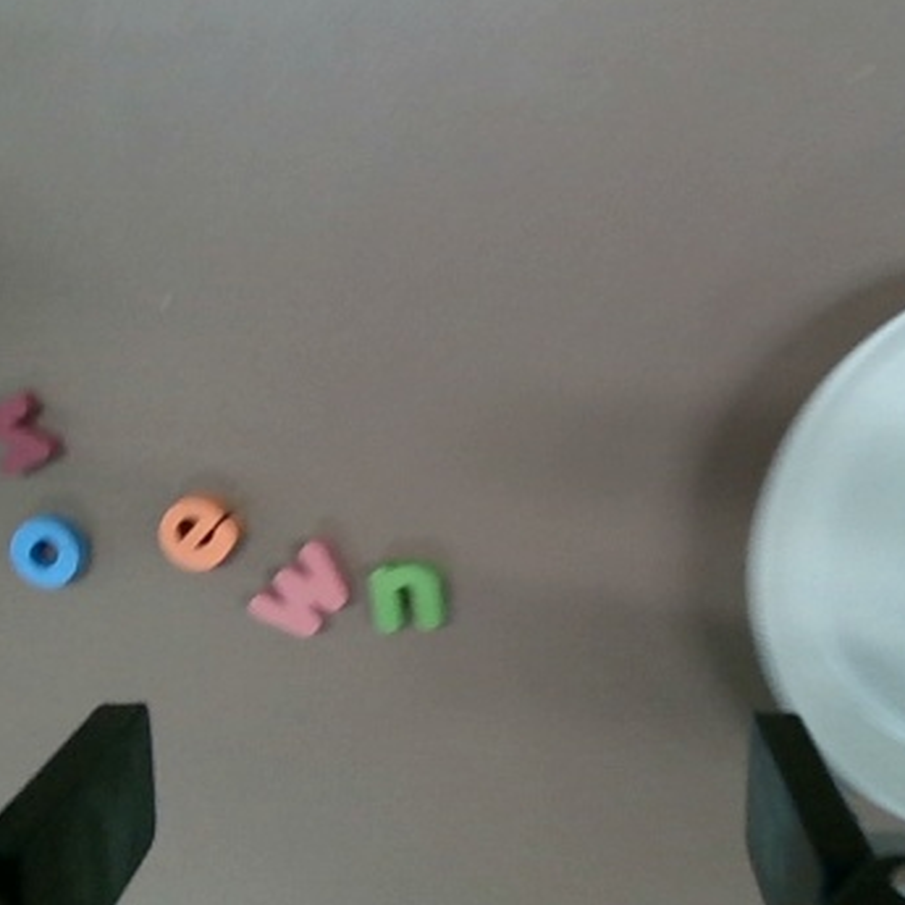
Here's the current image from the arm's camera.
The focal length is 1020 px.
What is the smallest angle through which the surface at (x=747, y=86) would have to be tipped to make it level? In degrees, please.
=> about 0 degrees
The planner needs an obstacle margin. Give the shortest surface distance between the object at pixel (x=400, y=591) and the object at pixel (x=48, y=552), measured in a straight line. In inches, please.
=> about 4.0in
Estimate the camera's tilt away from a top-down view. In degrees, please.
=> about 17 degrees
